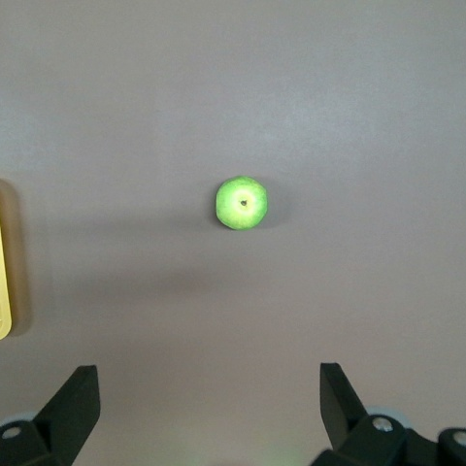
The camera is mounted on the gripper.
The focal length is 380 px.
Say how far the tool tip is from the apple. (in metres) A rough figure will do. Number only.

0.38

